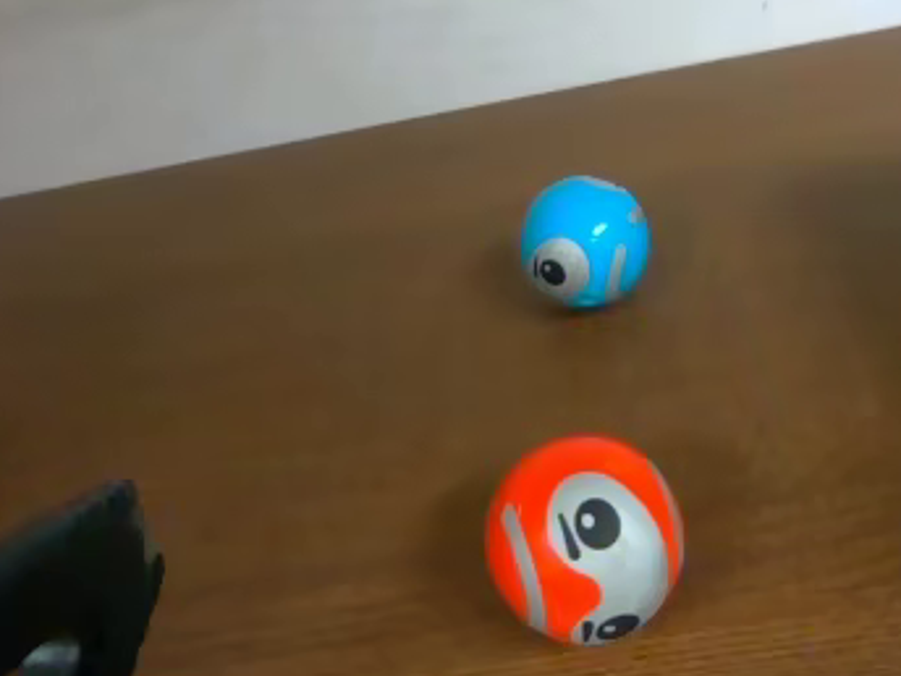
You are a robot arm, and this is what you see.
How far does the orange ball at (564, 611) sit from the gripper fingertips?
15.2 cm
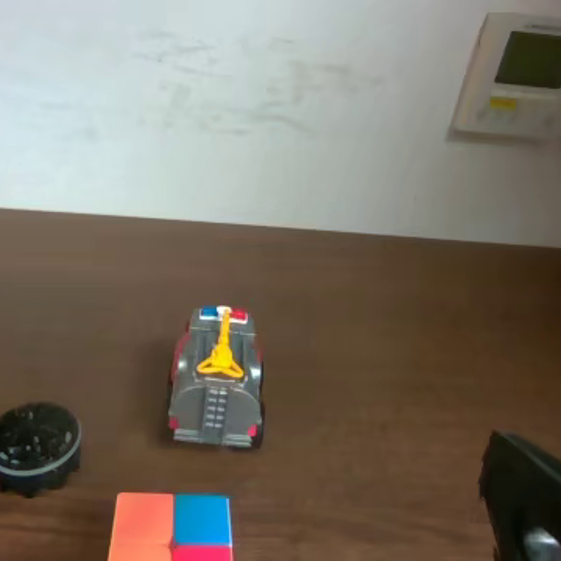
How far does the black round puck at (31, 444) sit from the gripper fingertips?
21.3 cm
